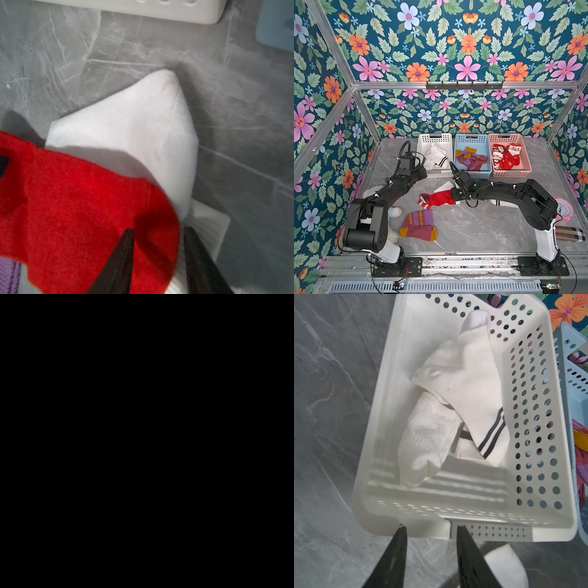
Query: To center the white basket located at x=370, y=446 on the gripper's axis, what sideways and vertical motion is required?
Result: Approximately 1.6 in left and 1.5 in up.
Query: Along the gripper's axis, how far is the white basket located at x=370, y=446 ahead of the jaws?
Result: 1.1 in forward.
